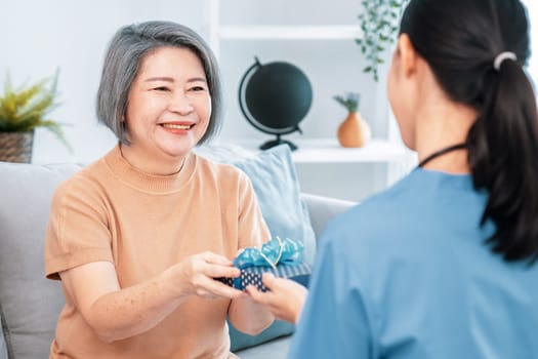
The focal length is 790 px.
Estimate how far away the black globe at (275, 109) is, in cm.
302.5
